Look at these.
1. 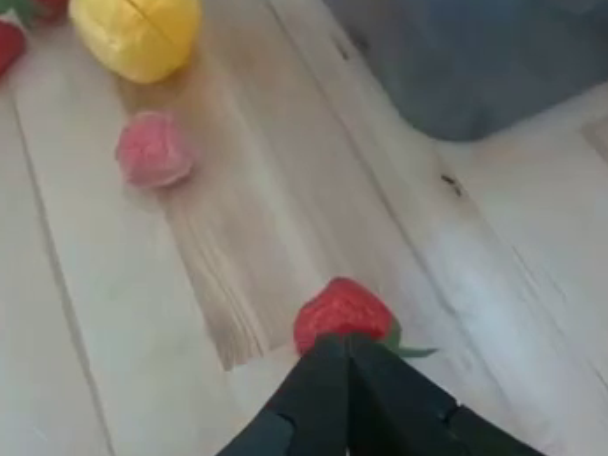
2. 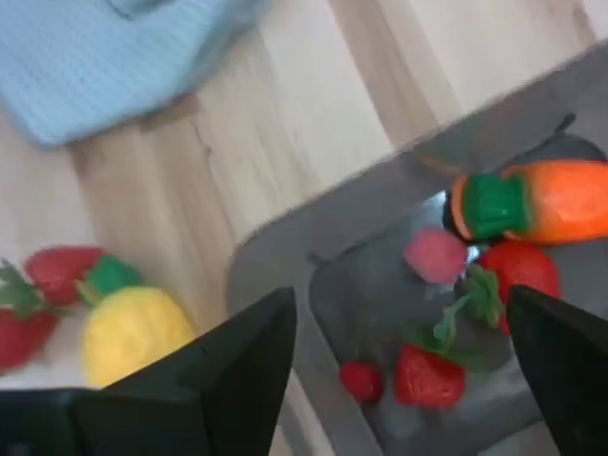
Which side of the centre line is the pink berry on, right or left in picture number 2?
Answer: right
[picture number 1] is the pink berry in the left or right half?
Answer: left
